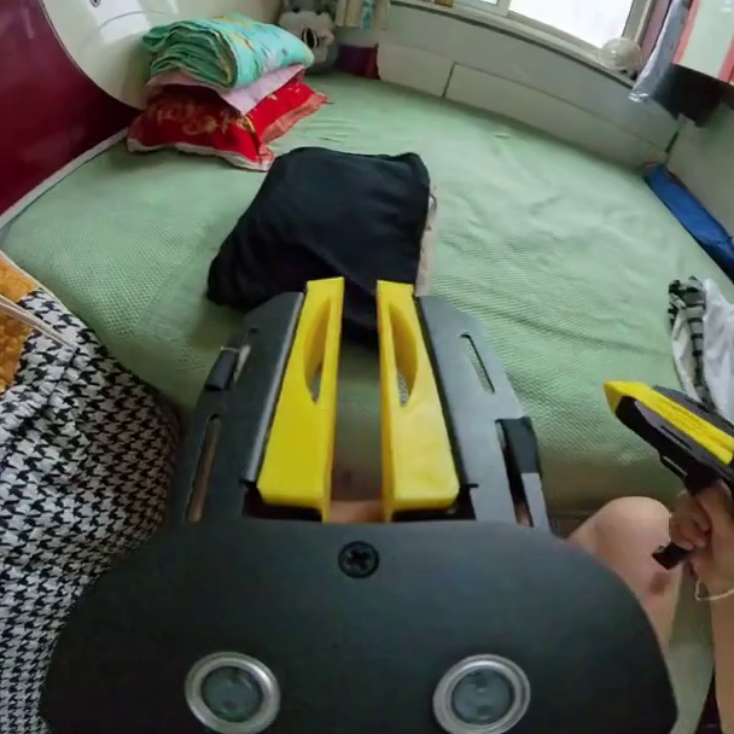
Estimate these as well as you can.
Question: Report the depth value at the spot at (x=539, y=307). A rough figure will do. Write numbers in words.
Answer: Twenty-three inches.

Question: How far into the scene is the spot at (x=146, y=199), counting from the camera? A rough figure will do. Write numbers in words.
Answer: Twenty-three inches.

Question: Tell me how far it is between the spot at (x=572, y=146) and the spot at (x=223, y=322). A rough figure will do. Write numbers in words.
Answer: Seventy-three inches.

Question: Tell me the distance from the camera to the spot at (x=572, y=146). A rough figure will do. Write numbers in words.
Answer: Fifty-one inches.

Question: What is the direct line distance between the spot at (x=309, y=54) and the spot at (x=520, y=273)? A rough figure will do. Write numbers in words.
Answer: Forty-two inches.

